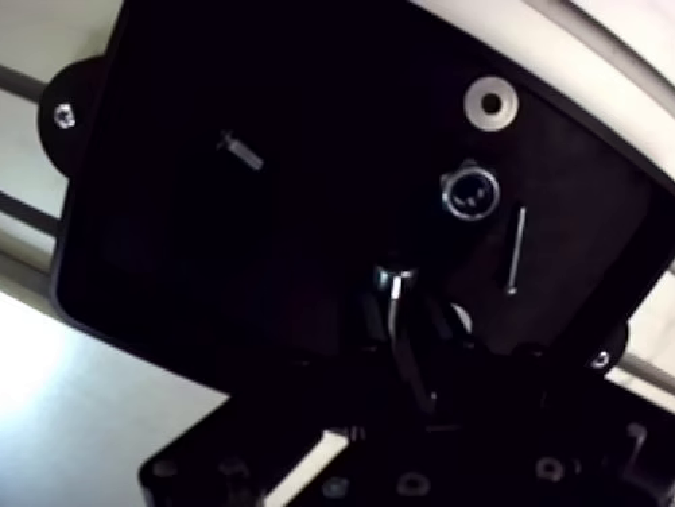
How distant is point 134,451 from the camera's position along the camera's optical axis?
0.730 feet

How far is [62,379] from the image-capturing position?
201 mm

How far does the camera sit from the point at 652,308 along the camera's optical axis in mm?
193

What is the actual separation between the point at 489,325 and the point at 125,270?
137 millimetres

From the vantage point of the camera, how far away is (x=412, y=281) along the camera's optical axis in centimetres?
17.5

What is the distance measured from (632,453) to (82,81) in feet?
0.611

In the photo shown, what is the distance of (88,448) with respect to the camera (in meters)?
0.224

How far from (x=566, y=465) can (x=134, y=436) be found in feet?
0.647

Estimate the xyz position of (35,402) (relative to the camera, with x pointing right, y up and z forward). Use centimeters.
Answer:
(-14.4, -7.2, 21.0)

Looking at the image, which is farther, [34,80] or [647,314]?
[647,314]

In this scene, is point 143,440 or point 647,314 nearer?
point 647,314

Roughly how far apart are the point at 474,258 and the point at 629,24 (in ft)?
0.326

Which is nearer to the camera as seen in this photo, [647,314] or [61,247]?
[61,247]

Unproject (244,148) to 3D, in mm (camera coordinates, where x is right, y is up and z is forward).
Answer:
(-28, 32, 155)

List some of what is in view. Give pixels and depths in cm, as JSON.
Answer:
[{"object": "flat round steel washer", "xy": [491, 97], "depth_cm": 15.1}, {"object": "thin long pin", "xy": [515, 252], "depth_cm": 17.2}, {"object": "shiny hexagonal nut", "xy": [468, 190], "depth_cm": 15.9}, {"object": "short grey screw", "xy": [237, 148], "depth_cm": 15.4}, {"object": "shallow black plastic tray", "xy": [208, 243], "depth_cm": 17.3}]

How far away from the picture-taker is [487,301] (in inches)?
7.29

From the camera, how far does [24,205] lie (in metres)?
0.176

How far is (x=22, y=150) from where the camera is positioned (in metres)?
0.164
